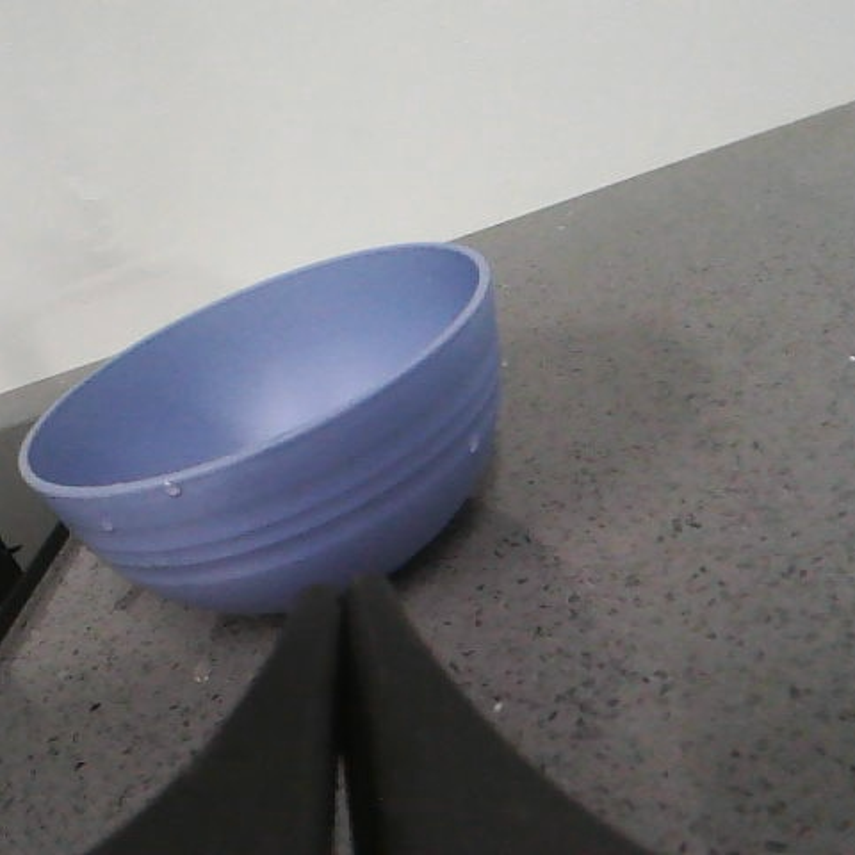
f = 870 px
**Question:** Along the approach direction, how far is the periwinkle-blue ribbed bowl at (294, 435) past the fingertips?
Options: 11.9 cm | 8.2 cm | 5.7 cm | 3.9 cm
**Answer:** 8.2 cm

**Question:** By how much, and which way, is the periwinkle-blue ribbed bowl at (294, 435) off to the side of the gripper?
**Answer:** 1.1 cm left

